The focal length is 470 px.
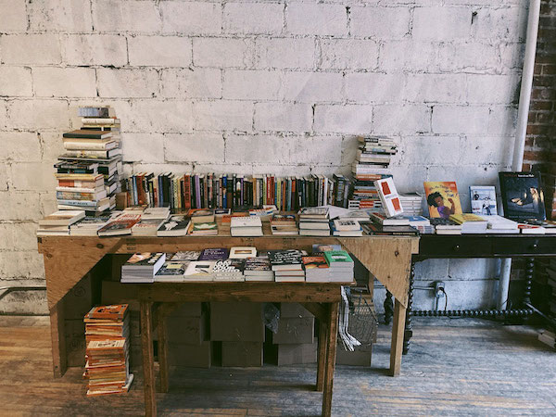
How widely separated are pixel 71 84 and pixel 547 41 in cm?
336

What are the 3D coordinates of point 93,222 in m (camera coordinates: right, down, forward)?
(-1.10, 0.09, 2.79)

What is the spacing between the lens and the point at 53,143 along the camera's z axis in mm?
3330

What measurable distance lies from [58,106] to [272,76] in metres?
1.50

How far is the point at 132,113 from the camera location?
329 cm

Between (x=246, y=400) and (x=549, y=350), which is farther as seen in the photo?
(x=549, y=350)

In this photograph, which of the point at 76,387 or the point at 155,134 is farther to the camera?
the point at 155,134

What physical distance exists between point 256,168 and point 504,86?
1.89m

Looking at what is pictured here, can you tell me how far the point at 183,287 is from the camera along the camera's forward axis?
239 centimetres

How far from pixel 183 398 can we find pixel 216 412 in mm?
240

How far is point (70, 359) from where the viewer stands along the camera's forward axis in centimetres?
303

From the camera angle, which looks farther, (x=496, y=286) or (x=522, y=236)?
(x=496, y=286)

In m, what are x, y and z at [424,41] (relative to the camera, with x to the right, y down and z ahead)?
(1.03, -1.17, 3.29)

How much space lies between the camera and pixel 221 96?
3277 mm

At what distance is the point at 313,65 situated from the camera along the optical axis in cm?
327

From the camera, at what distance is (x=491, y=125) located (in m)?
3.45

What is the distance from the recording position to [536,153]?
352 cm

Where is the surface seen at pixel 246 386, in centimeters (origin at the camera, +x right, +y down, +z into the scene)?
(-19, 108, 285)

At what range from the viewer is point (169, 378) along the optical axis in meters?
2.91

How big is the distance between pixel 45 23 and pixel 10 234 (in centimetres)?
154

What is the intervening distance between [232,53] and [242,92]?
0.27 meters
